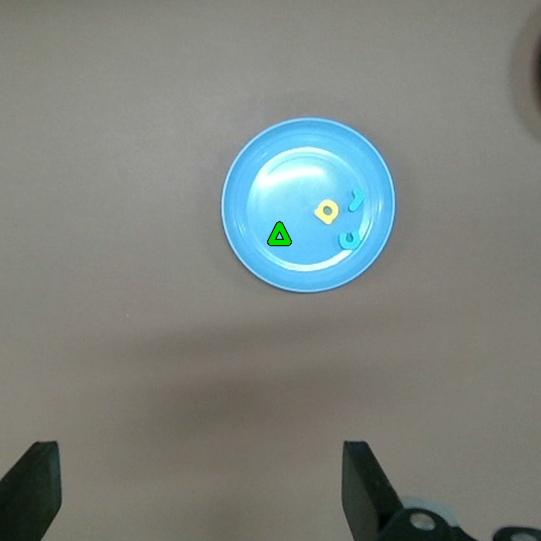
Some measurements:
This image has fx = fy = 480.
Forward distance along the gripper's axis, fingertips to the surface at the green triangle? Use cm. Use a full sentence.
Along the tool axis, the surface at the green triangle sits beyond the tool tip by 40.8 centimetres.
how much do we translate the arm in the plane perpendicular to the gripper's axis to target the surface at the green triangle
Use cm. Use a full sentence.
The gripper is lined up with the surface at the green triangle once it moves 6.4 centimetres to the right and 7.0 centimetres up.
